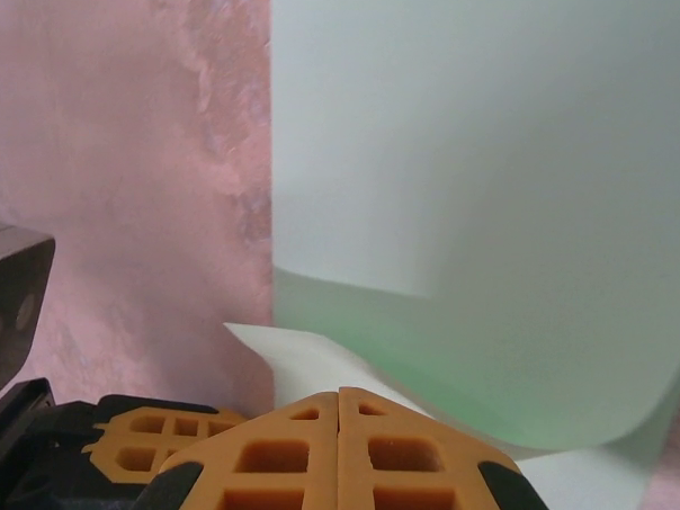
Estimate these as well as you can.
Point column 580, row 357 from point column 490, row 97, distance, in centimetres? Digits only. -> 5.3
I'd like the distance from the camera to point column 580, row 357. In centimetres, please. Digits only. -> 8.6
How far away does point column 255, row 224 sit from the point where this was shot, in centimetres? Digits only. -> 13.6
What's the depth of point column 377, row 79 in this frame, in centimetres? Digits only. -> 9.8
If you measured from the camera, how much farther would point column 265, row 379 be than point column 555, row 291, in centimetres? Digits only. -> 6.8
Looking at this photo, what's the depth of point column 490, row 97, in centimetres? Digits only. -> 8.4
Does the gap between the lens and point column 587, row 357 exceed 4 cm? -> yes
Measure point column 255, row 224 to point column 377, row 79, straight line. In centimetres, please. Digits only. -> 5.9
